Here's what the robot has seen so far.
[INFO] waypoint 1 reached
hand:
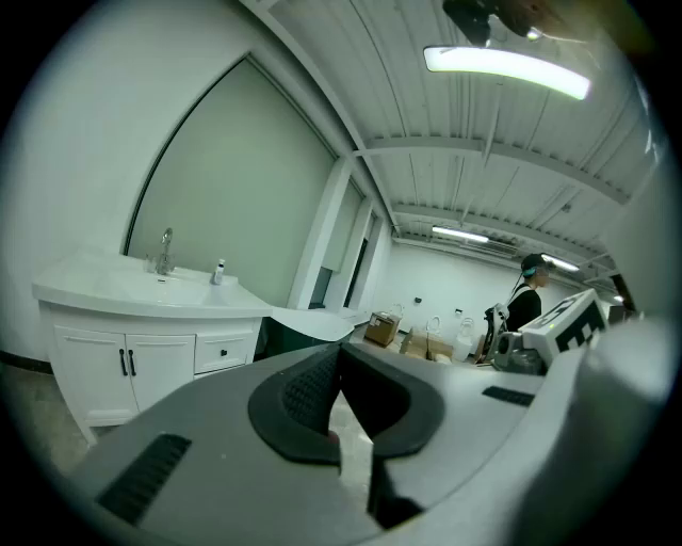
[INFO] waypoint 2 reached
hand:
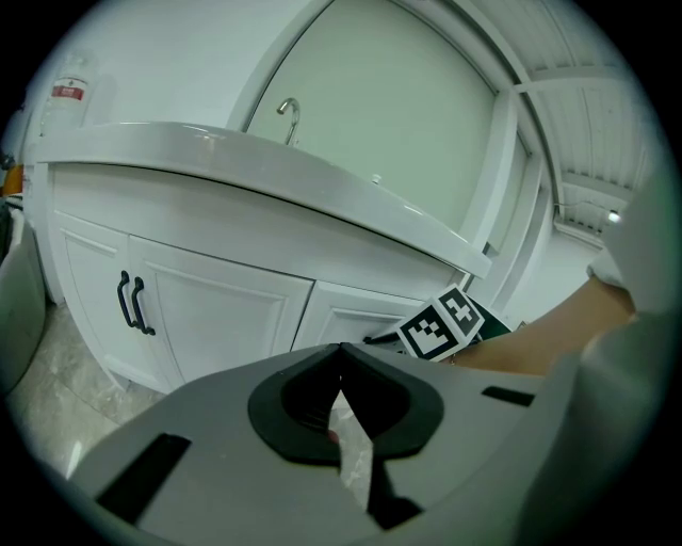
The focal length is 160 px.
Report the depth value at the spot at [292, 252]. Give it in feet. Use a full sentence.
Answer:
Looking through the camera, the spot at [292, 252] is about 0.7 ft away.
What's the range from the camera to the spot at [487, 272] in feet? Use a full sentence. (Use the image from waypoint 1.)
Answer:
The spot at [487, 272] appears at a camera distance of 10.6 ft.
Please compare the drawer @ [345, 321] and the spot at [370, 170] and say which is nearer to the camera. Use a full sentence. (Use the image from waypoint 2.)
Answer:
Looking at the drawer @ [345, 321] and the spot at [370, 170], what sits nearer the lens is the drawer @ [345, 321].
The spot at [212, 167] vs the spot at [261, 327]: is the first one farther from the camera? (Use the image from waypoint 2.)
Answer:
No
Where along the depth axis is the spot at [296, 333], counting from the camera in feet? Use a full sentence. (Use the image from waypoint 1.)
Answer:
Seen from the camera, the spot at [296, 333] lies at a depth of 3.0 ft.
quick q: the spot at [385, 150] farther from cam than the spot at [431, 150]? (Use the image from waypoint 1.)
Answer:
Yes
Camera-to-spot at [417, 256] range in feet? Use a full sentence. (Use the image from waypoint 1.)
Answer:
The distance from the camera to the spot at [417, 256] is 13.5 ft.
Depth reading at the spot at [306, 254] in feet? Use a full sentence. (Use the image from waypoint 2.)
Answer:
From where the picture was taken, the spot at [306, 254] is about 0.7 ft away.
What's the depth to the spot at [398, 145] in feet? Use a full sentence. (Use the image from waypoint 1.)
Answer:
In camera coordinates, the spot at [398, 145] has a depth of 4.9 ft.
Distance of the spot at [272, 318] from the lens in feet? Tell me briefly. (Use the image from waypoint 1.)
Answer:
The spot at [272, 318] sits 3.1 ft from the camera.
